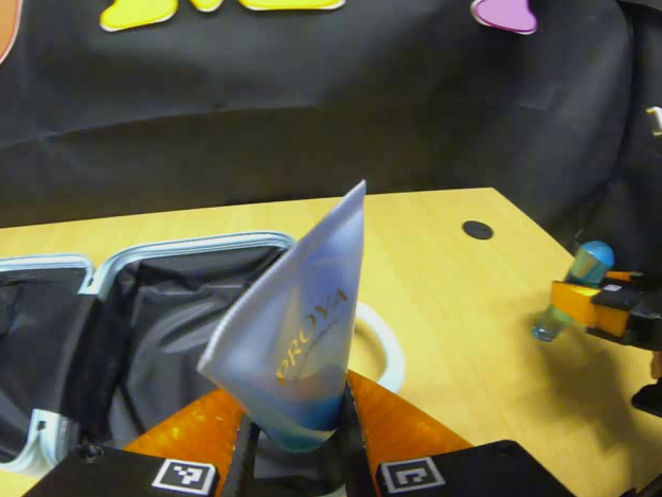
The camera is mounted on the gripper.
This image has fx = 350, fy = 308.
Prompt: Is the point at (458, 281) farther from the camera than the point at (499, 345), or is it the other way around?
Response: The point at (458, 281).

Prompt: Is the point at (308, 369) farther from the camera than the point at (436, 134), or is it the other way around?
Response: The point at (436, 134).

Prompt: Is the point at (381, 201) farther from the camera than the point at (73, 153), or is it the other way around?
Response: The point at (381, 201).

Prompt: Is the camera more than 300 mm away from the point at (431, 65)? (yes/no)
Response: Yes.

